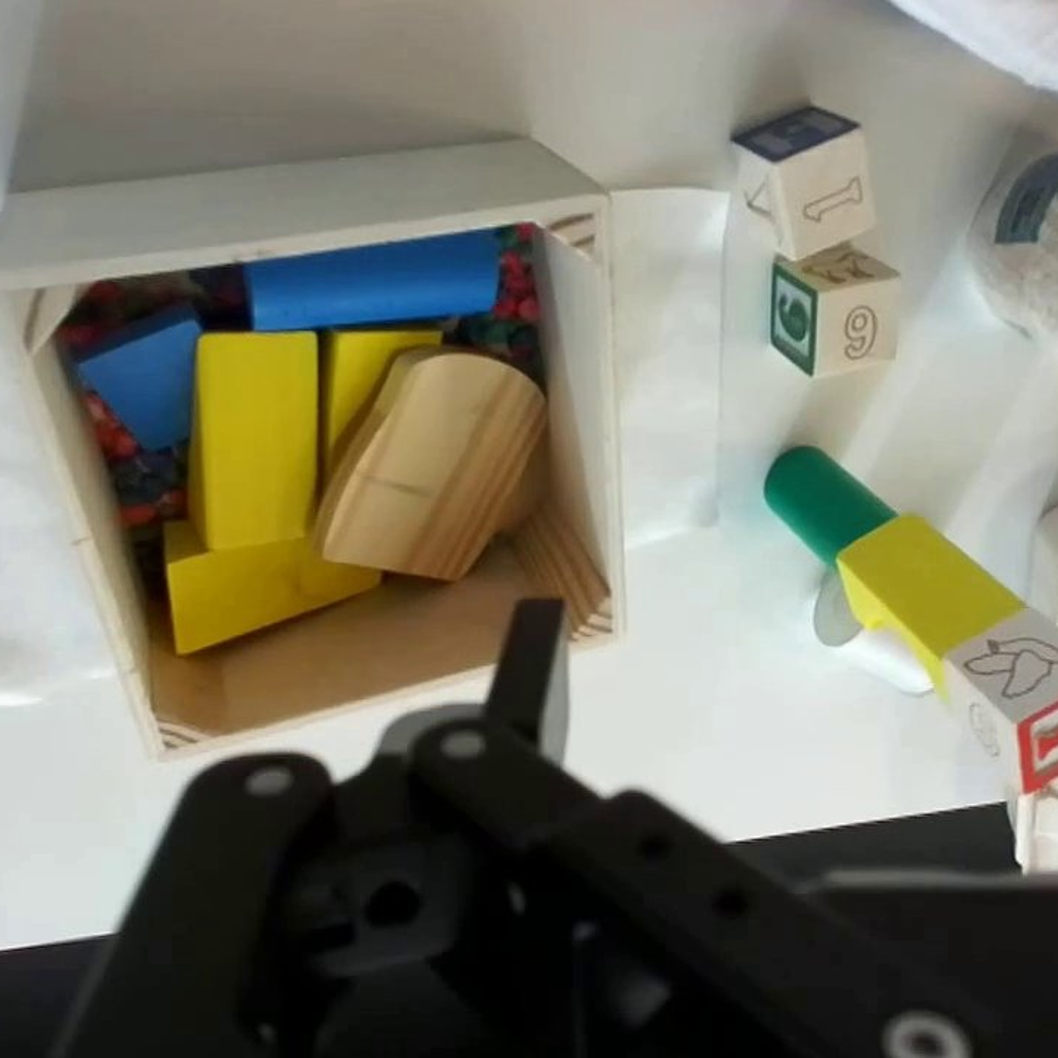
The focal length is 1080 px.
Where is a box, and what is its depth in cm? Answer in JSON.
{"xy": [297, 213], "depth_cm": 24.0}
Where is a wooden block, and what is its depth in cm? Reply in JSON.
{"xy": [435, 463], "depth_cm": 30.4}
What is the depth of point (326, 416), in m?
0.29
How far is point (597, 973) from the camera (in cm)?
9.8
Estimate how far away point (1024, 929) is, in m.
0.09
